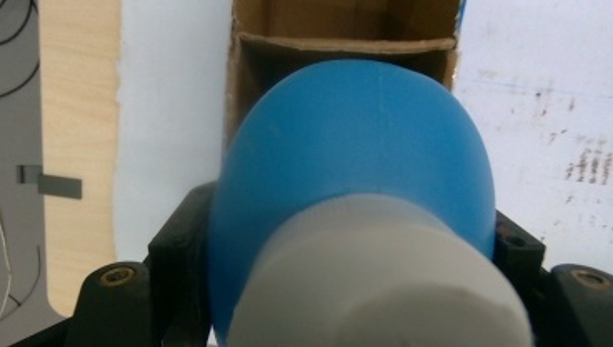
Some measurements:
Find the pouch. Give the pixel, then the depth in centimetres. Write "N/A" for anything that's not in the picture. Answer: N/A
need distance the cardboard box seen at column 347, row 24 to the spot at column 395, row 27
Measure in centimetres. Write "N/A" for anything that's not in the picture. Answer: Roughly 5.3 cm.
